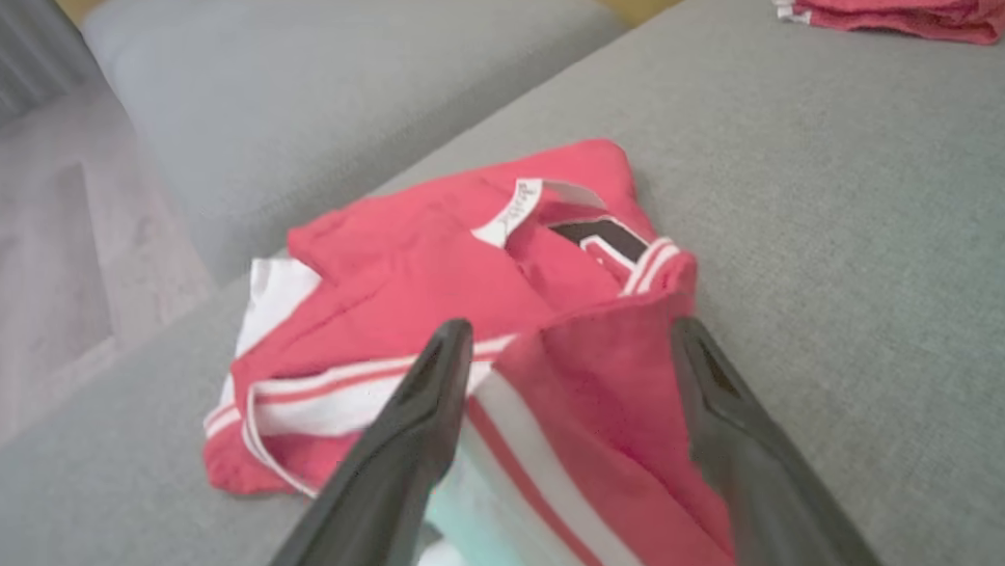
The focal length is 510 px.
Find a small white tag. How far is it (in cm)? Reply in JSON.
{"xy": [507, 221], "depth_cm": 20.1}
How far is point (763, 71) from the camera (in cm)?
33.1
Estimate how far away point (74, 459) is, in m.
0.227
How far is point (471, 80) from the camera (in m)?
0.537
